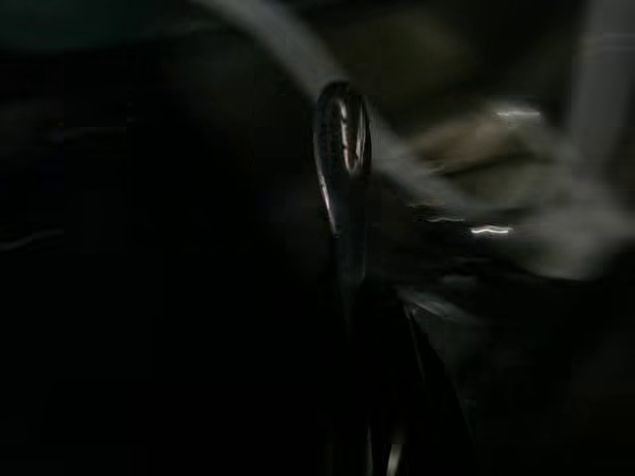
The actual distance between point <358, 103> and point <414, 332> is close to 74 millimetres.
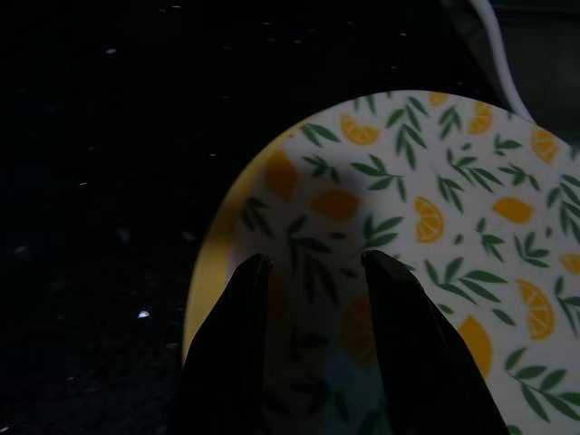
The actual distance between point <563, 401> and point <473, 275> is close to 51 millimetres.
